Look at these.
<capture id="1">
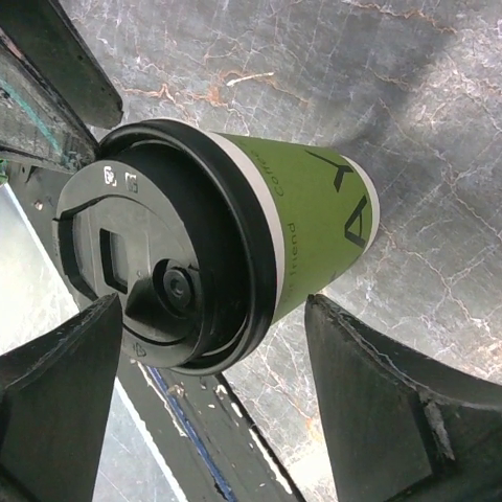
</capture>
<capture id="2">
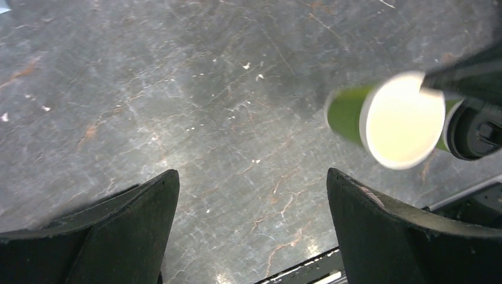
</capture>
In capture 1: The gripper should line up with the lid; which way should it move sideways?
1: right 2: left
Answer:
2
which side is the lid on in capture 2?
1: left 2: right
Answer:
2
